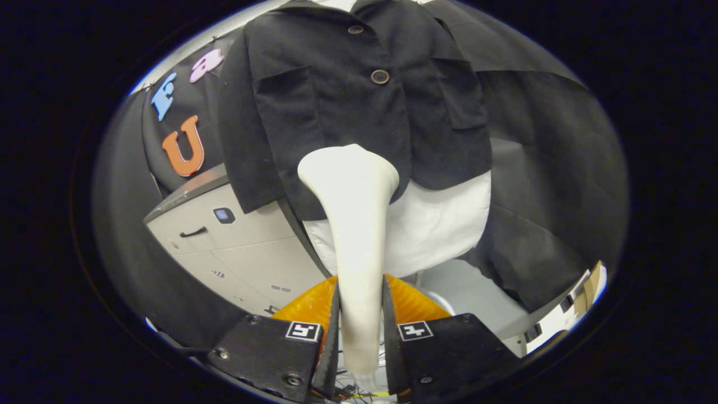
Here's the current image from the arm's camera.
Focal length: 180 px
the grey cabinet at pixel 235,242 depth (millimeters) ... 295
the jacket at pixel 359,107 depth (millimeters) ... 196
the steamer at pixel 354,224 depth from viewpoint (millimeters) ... 130
